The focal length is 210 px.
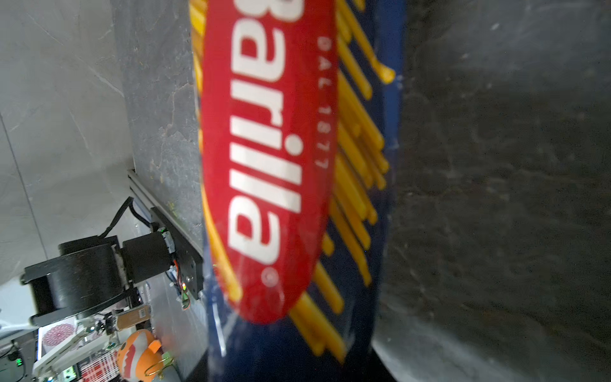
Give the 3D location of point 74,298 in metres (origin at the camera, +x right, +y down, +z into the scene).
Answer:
(-0.252, 0.116, 0.246)

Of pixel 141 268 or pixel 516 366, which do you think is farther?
pixel 141 268

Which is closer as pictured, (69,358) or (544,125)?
(544,125)

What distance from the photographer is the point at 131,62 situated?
0.359 meters

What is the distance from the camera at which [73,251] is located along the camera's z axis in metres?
0.264

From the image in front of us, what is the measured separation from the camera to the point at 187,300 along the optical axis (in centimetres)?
34.2

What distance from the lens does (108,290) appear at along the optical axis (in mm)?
267

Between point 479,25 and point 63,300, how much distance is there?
0.404 metres

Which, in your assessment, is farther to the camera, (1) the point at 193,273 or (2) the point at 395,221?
(1) the point at 193,273

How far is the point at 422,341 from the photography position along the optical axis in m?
0.106

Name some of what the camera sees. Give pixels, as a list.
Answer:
- red logo (270, 158)

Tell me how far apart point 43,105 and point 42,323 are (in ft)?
1.343

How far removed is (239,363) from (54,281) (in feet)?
1.083

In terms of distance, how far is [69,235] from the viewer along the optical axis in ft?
1.658

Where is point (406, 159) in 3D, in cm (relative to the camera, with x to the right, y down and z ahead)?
(5.1, -1.3, 9.6)

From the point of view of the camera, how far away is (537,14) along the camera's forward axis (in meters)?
0.065

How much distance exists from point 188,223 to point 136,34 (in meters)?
0.274

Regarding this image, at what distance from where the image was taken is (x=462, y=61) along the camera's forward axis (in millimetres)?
78
